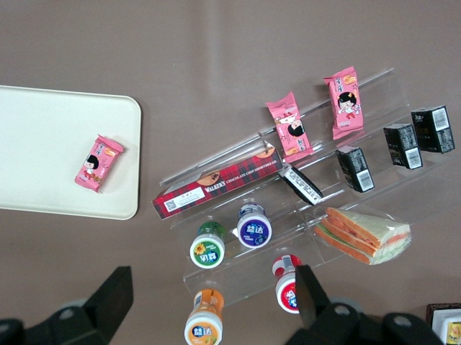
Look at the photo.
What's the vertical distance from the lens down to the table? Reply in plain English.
It's 23.3 inches up.

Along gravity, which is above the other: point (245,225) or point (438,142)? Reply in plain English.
Point (245,225) is higher.

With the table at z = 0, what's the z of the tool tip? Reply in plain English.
The tips are 17.6 inches up.

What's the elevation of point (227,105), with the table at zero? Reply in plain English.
It's 0.0 inches up.

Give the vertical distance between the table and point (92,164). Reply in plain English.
Its height is 1.5 inches.

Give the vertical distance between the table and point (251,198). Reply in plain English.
It's 0.7 inches up.

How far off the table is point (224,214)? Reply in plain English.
Its height is 1.2 inches.

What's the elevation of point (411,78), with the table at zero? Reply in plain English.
Its height is 0.0 inches.

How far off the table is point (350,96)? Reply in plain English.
Its height is 2.7 inches.

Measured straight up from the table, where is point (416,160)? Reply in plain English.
It's 5.7 inches up.

